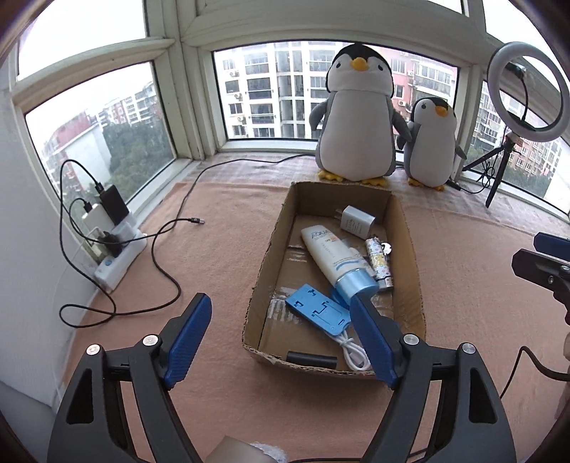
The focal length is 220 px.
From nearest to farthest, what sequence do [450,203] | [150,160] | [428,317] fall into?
[428,317], [450,203], [150,160]

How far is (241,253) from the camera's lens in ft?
1.069

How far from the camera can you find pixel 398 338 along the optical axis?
0.235ft

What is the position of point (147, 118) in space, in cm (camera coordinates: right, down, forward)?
(-33.0, -29.4, 41.2)

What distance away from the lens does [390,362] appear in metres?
0.062

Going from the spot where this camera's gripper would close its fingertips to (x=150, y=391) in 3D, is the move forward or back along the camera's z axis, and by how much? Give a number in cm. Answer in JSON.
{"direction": "back", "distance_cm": 8.5}

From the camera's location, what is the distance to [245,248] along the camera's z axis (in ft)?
1.092

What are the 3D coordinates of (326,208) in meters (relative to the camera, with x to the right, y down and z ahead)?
(0.075, -0.048, 0.355)

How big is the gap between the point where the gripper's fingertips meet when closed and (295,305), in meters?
0.123

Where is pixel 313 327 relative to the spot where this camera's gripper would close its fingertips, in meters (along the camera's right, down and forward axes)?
(0.038, 0.068, 0.104)

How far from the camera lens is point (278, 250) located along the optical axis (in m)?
0.284

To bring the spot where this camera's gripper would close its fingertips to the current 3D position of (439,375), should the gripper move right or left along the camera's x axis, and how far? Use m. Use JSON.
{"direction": "right", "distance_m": 0.060}

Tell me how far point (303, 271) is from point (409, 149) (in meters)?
0.371

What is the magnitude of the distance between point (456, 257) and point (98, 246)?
2.031 ft

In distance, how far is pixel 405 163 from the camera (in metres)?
0.436

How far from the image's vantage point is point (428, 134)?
34.9 centimetres

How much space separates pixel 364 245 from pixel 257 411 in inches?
10.37

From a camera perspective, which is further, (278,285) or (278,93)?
(278,93)

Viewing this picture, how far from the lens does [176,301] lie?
0.274m

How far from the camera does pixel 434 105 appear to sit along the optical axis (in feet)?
0.998

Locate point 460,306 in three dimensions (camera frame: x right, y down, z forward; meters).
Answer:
(0.257, 0.098, 0.225)

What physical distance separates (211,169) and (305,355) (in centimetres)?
49.4

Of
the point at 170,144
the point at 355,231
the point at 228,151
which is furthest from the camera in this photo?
the point at 228,151

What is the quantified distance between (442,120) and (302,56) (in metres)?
0.351

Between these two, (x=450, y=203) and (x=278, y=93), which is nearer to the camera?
(x=450, y=203)

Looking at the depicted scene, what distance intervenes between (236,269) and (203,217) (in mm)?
146

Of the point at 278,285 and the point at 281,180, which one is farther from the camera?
the point at 281,180
